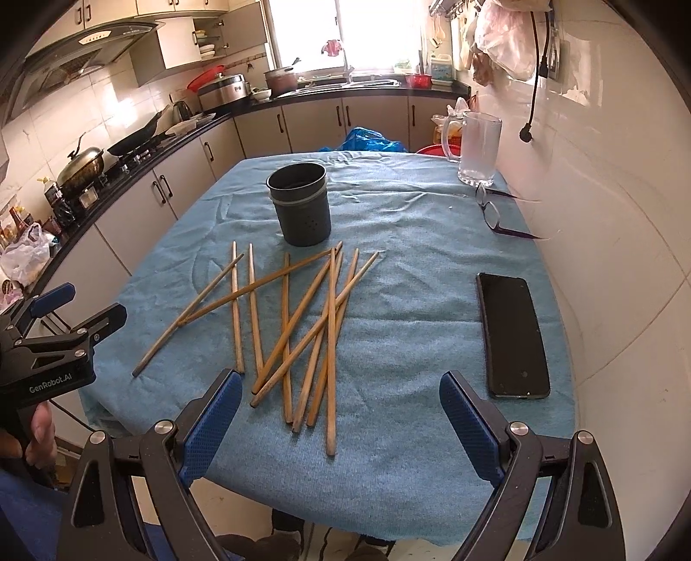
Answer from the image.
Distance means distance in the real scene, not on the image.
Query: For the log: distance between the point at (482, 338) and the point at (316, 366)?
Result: 17.8 cm.
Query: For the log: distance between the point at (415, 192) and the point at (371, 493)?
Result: 45.6 cm.
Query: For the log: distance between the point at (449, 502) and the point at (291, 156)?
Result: 75.4 cm.
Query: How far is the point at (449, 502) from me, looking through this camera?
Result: 15.8 cm.
